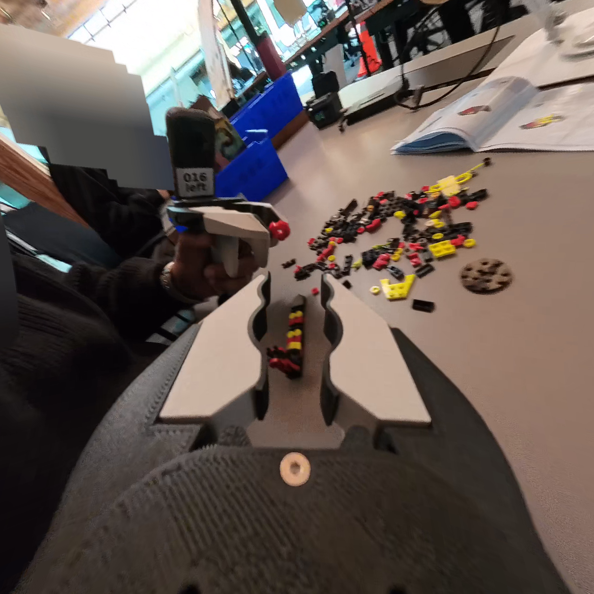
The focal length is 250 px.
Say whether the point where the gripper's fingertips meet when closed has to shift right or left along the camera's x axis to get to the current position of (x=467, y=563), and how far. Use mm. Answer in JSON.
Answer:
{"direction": "right", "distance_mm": 27}

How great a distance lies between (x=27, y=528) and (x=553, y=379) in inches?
12.21

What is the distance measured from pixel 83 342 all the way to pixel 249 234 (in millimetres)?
212

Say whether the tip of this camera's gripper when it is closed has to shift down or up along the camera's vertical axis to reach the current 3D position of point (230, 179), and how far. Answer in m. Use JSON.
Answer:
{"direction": "up", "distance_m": 0.240}

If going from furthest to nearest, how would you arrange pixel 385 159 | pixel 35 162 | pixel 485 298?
pixel 35 162
pixel 385 159
pixel 485 298

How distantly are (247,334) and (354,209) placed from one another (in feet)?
1.048

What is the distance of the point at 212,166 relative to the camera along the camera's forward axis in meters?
0.277

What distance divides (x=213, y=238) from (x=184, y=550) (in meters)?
0.224

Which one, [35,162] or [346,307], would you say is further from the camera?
[35,162]

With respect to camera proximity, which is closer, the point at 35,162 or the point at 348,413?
the point at 348,413

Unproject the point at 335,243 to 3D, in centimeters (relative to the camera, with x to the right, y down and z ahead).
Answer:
(5.1, -7.2, 33.3)

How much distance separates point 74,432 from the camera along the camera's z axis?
0.617 feet

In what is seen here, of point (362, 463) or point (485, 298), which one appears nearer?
point (362, 463)

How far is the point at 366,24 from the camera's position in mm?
1732

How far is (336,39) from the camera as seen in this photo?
197.3 centimetres

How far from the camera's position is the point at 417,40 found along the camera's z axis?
6.727 feet

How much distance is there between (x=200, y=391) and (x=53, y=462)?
0.609 feet

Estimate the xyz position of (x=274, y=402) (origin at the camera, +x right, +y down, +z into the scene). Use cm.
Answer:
(-2.1, 10.0, 23.5)

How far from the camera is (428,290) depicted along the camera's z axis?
21.7cm

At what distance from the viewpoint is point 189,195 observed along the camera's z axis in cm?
28.2

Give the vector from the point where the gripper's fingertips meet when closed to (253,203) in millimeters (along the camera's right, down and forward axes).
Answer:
(-41, -73, 80)

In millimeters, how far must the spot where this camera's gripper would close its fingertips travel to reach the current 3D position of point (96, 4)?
6442

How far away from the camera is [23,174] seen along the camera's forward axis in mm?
1336

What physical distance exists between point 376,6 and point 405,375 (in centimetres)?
236.7

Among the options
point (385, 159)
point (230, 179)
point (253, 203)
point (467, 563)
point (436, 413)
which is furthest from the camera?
point (230, 179)

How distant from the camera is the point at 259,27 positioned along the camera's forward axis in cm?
392.6

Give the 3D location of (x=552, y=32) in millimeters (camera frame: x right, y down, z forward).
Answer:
(331, -342, 323)
